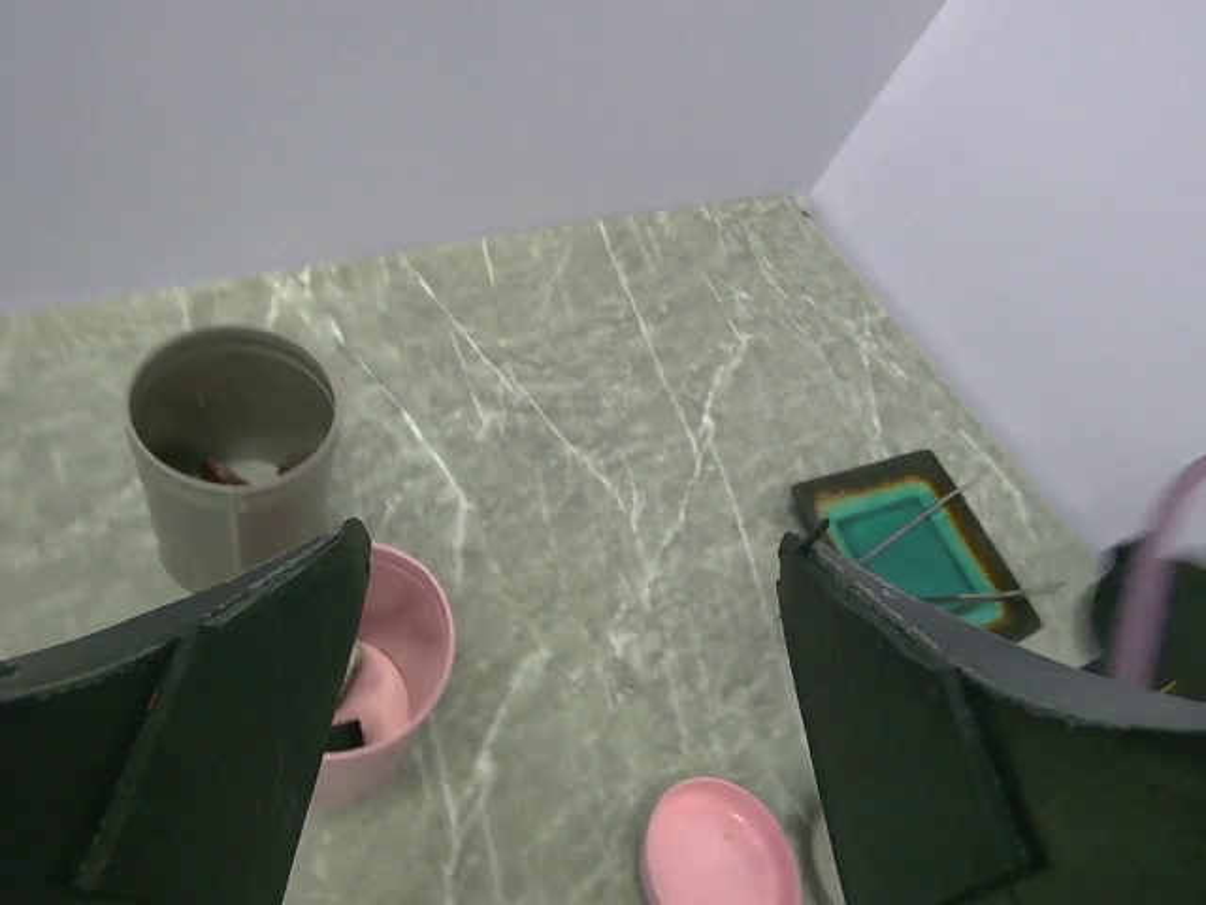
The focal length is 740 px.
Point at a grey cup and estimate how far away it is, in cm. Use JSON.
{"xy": [223, 394], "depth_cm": 45.3}
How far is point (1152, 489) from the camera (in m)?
0.806
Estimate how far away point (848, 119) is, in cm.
93.2
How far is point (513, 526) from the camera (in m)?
0.585
